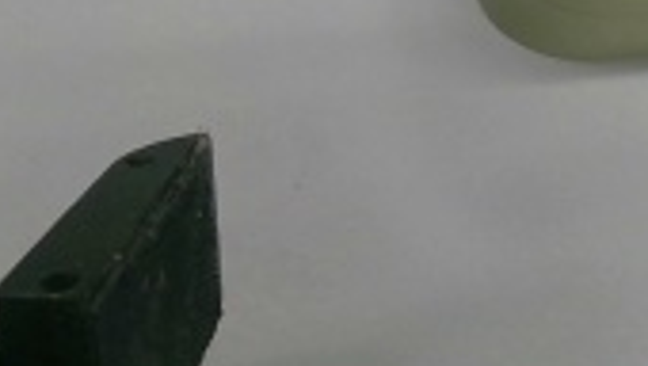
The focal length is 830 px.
i need the depth for the spot at pixel (196, 66)
A: 0.255m
B: 0.171m
=> B
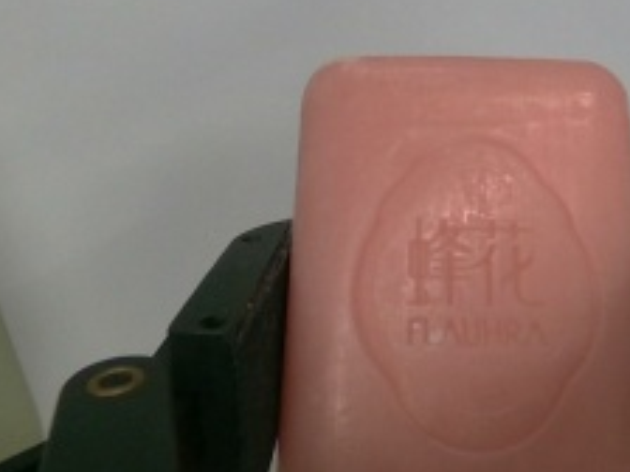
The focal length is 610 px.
i need the depth for the spot at pixel (198, 338)
A: 0.042m
B: 0.161m
C: 0.103m
D: 0.066m
=> D
